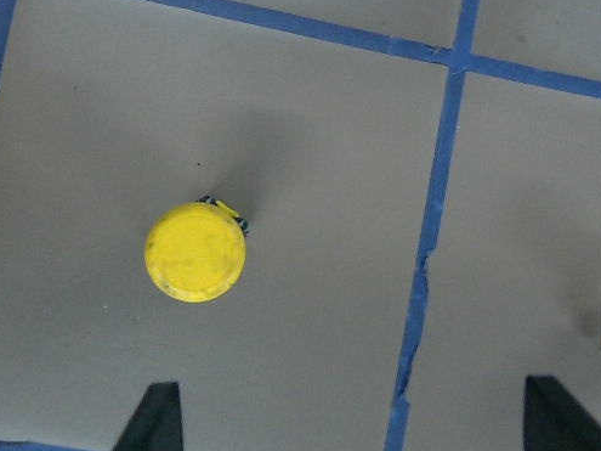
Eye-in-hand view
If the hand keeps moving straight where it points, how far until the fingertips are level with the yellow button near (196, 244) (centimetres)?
5.7 centimetres.
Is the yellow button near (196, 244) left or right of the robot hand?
Left.
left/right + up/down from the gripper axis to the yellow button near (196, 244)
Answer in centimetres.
Left by 5.4 centimetres and up by 3.1 centimetres.
